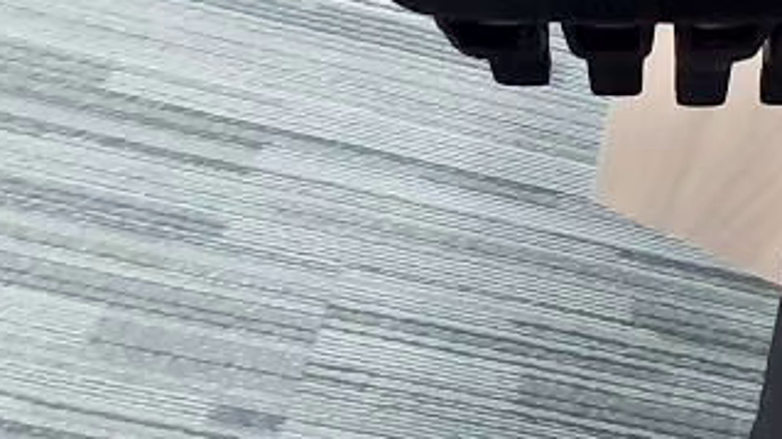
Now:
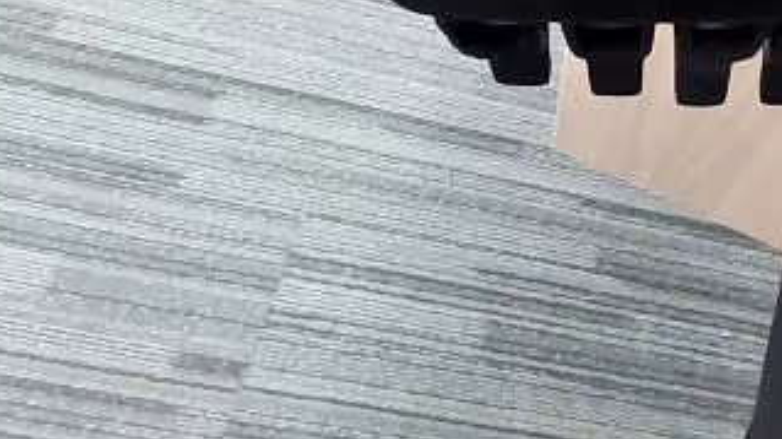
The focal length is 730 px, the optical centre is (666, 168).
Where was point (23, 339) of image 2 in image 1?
[63, 391]
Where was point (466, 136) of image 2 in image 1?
[505, 187]
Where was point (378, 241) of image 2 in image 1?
[416, 293]
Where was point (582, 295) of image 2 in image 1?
[618, 348]
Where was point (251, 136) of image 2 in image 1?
[294, 186]
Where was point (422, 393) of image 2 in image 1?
out of view
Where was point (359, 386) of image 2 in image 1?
out of view
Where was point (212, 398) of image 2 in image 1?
out of view
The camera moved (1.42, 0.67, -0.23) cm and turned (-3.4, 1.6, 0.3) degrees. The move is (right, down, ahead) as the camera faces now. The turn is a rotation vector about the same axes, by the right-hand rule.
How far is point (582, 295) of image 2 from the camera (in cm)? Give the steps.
Same point in image 1: (618, 348)
Lens distortion: small
Without the rotation = (618, 348) rotated by (3.4, -1.6, -0.3) degrees = (599, 303)
Shift in x = 599 - 582 = 17 px
Pixels from centre = 599 - 666 = -67 px
Depth = (focal length × move right - pixels from centre × move ahead) / shift = (730 × 1.42 - (-67) × (-0.23)) / 17 = (1036.6 - 15.41) / 17 = 1021.19 / 17 = 60.1 cm
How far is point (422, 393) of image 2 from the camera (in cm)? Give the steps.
Same point in image 1: out of view, so can't triangulate
Estimated depth ≈ 54.0 cm
